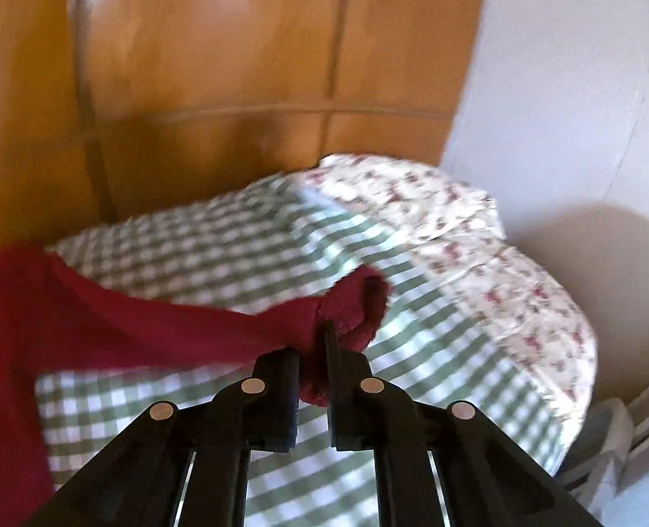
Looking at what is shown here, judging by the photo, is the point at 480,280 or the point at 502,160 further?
the point at 502,160

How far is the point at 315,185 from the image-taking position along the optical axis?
0.42 meters

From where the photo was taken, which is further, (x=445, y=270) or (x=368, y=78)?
(x=368, y=78)

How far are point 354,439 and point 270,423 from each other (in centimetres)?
2.2

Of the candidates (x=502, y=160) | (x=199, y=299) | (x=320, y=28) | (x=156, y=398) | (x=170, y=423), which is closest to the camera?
(x=170, y=423)

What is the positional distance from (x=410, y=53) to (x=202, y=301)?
55.4cm

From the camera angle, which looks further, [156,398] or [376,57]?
[376,57]

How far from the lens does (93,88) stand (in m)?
0.24

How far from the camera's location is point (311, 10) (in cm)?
32.0

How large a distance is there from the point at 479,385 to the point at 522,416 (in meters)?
0.06

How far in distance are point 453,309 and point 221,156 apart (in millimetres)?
398

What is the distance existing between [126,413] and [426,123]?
0.72 metres

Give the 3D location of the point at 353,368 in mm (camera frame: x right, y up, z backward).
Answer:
(9, -33, -88)

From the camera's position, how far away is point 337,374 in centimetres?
8.5

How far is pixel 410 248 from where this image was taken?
395mm

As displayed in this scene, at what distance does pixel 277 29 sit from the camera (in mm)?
323

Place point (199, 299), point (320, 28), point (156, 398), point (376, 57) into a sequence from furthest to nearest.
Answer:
point (376, 57), point (320, 28), point (199, 299), point (156, 398)

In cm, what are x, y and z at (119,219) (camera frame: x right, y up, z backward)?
(-33.0, 7.0, -39.0)

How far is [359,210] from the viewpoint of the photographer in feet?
1.30

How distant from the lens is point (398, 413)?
0.07m

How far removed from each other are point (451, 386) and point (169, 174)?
0.46 meters

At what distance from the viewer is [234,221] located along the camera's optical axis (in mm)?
358

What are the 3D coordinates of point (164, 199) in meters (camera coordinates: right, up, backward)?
(-0.257, 0.102, -0.418)
